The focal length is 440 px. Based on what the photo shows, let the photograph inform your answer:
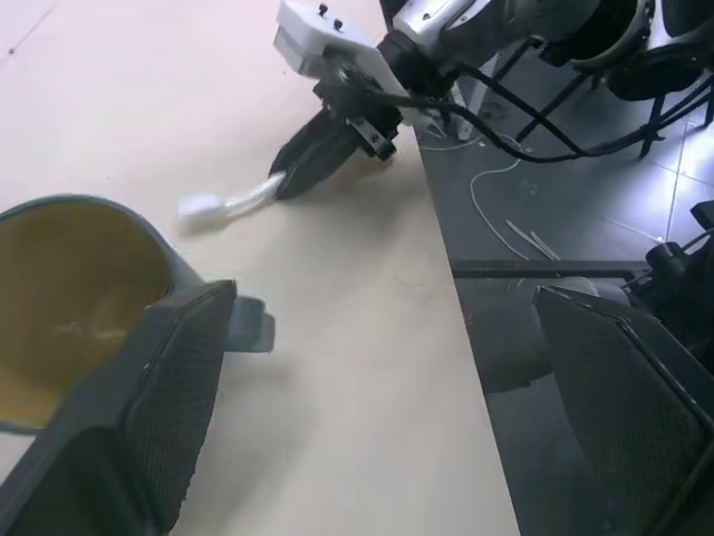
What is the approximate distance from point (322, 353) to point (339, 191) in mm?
137

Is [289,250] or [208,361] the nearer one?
[208,361]

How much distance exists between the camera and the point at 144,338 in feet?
0.223

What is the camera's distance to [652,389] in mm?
64

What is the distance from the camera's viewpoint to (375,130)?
287 millimetres

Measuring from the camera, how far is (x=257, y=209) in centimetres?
31.9

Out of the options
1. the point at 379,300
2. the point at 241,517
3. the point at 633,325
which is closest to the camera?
the point at 633,325

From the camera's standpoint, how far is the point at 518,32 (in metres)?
0.282

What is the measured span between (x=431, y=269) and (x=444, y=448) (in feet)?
0.379

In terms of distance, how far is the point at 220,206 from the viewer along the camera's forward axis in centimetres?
30.8

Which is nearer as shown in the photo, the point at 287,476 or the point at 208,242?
the point at 287,476

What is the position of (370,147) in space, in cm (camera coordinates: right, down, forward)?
(0.9, -8.1, 29.3)

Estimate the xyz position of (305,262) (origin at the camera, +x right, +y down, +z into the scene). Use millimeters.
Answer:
(-34, -4, 290)

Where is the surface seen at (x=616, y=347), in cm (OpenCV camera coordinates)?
(4.3, 1.3, 7.3)

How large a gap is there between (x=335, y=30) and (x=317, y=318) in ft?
0.535

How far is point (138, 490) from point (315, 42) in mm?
232

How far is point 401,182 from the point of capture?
1.134 ft

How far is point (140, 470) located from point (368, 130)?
257 millimetres

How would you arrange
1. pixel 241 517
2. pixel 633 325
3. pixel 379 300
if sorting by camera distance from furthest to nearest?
1. pixel 379 300
2. pixel 241 517
3. pixel 633 325

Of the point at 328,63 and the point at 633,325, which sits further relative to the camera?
the point at 328,63

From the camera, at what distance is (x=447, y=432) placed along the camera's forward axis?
0.226 meters

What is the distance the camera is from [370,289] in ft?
0.918

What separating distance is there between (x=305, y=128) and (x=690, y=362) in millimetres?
273
